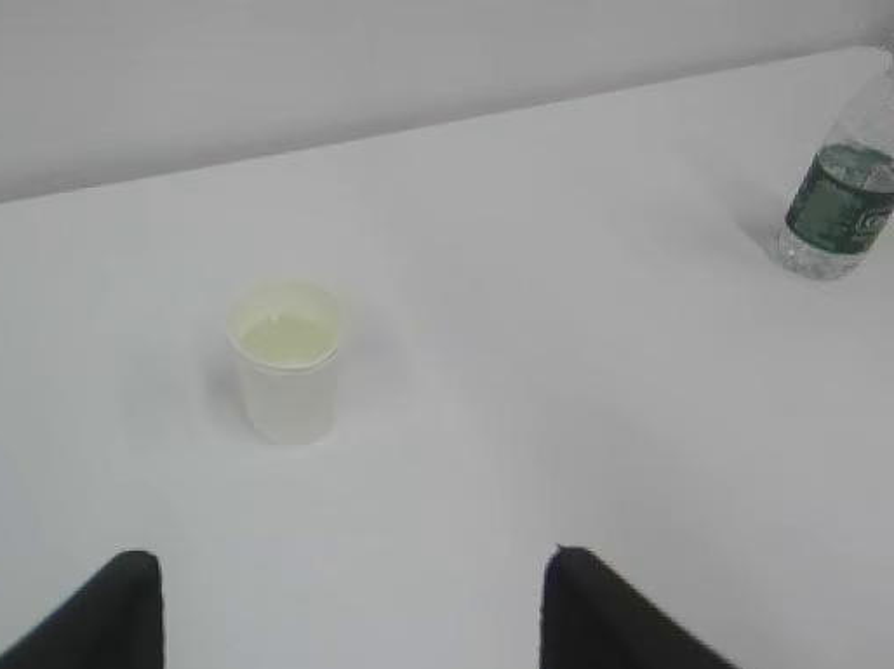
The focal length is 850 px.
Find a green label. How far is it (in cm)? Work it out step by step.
Location: (837, 218)
Edge pixels: (821, 248), (853, 186)
Size in pixels = √((853 − 821)² + (248 − 186)²) = 70 px
Actual size ≈ 4.7 cm
Distance = focal length × actual size / size in pixels = 850 × 4.7 / 70 = 57.1 cm
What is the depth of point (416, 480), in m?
0.503
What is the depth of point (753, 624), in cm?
44.4
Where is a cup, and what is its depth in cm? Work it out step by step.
Location: (286, 325)
Edge pixels: (283, 284), (283, 443)
Size in pixels = 443 − 284 = 159 px
Actual size ≈ 9.6 cm
Distance = focal length × actual size / size in pixels = 850 × 9.6 / 159 = 51.3 cm
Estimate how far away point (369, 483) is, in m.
0.501
